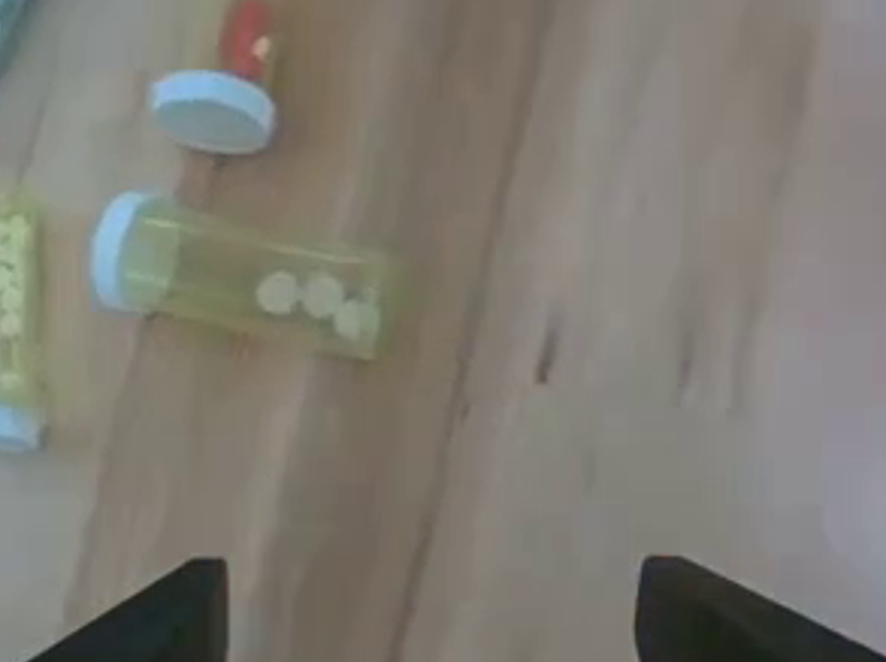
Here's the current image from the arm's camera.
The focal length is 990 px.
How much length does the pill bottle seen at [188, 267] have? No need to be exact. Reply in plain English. Looks like 64 mm.
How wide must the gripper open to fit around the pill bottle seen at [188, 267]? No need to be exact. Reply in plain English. Just about 21 mm.
